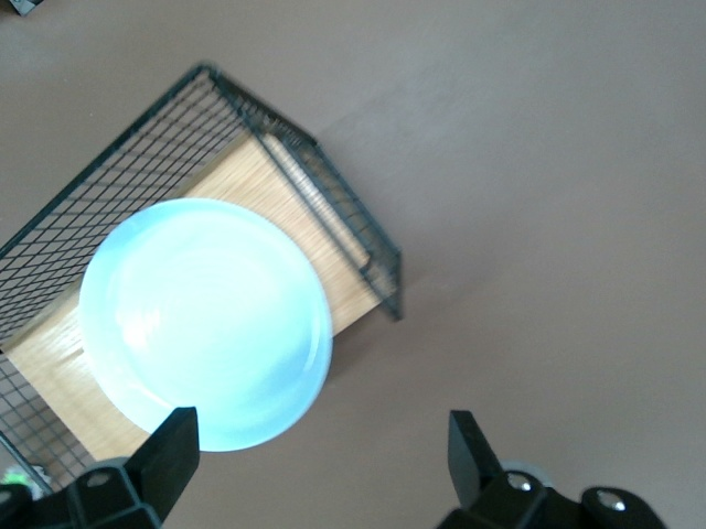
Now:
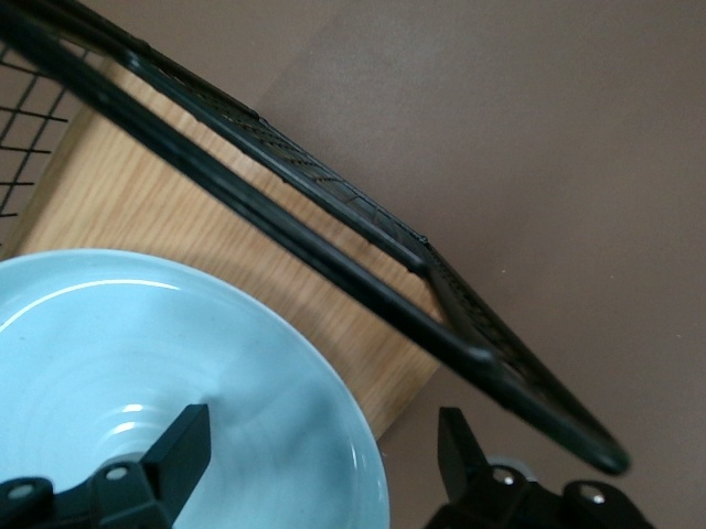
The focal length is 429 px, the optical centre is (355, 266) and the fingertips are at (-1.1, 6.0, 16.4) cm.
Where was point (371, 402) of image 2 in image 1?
[336, 315]
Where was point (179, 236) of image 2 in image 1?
[266, 208]
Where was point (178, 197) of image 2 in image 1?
[272, 190]
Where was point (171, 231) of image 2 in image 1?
[263, 205]
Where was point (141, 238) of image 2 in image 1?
[248, 204]
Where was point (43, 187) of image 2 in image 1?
[208, 167]
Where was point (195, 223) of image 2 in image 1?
[276, 204]
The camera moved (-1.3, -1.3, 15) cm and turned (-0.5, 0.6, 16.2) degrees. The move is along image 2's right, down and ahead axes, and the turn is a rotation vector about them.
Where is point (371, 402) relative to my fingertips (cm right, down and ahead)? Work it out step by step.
In image 1: (336, 315)
Lens distortion: small
Corrected for the turn = (336, 315) rotated by (0.5, -0.6, -16.2) degrees = (345, 315)
Parallax in y = 315 - 402 = -87 px
Pixels from centre = 315 - 266 = 49 px
Depth = (focal length × move down - pixels from centre × move ahead) / parallax = (429 × (-1.3) - 49 × 15) / (-87) = (-557.7 - 735) / (-87) = -1292.7 / (-87) = 14.9 cm
Right of the camera = (x - centre x) × depth / focal length = (371 - 355) × 14.9 / 429 = 0.6 cm
Down from the camera = (y - centre y) × depth / focal length = (402 - 266) × 14.9 / 429 = 4.7 cm
From the fingertips = (right, down, depth) - fingertips = (0.6, 4.7, 14.9) - (-1.1, 6.0, 16.4) = (1.7, -1.3, -1.5) cm
Is that point where the fingertips would close? maybe
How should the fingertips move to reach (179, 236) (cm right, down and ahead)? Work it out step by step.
In image 1: (266, 208)
Lens distortion: small
Corrected for the turn = (266, 208) rotated by (0.5, -0.6, -16.2) degrees = (248, 232)
Parallax in x = 248 - 179 = 69 px
Pixels from centre = 248 - 355 = -107 px
Depth = (focal length × move right - pixels from centre × move ahead) / parallax = (429 × (-1.3) - (-107) × 15) / 69 = (-557.7 - (-1605)) / 69 = 1047.3 / 69 = 15.2 cm
Right of the camera = (x - centre x) × depth / focal length = (179 - 355) × 15.2 / 429 = -6.2 cm
Down from the camera = (y - centre y) × depth / focal length = (236 - 266) × 15.2 / 429 = -1.1 cm
From the fingertips = (right, down, depth) - fingertips = (-6.2, -1.1, 15.2) - (-1.1, 6.0, 16.4) = (-5.1, -7.1, -1.2) cm
Is that point where the fingertips would close? no
